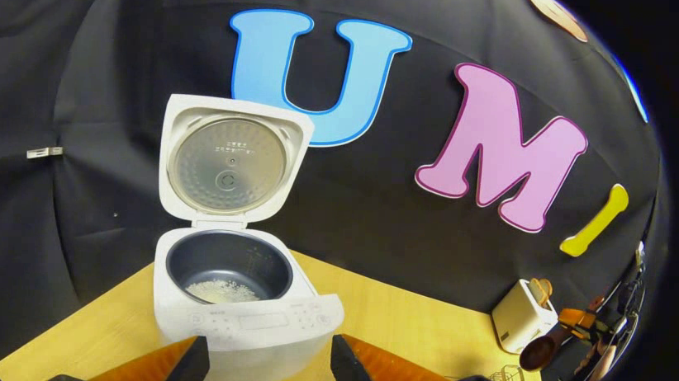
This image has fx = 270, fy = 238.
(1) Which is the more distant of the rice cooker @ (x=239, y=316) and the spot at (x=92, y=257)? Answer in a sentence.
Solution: It would be the spot at (x=92, y=257).
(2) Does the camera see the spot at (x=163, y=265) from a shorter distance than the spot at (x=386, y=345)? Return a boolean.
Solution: true
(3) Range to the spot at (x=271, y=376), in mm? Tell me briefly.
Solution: 280 mm or so.
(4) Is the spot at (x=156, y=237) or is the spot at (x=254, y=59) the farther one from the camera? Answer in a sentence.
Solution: It would be the spot at (x=156, y=237).
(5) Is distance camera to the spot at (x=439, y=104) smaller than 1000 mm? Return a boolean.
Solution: true
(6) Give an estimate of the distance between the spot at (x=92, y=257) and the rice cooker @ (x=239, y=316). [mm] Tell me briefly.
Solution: Estimated: 699 mm.
